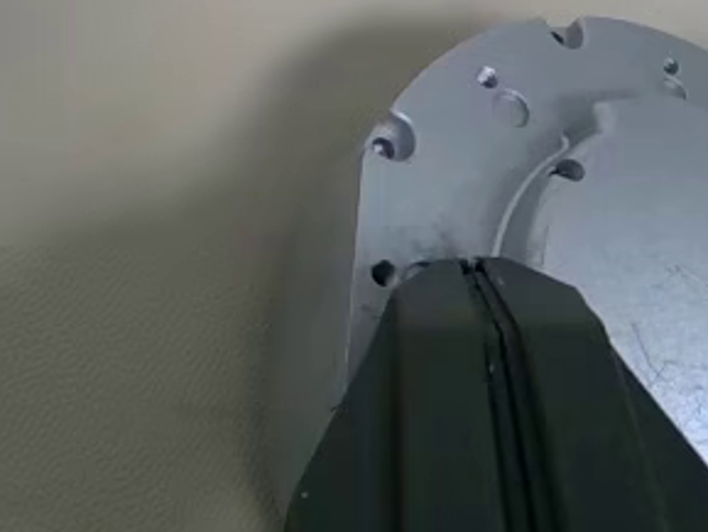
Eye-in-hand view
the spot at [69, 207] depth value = 121 mm.
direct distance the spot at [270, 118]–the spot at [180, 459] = 49 mm.
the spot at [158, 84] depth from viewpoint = 131 mm.
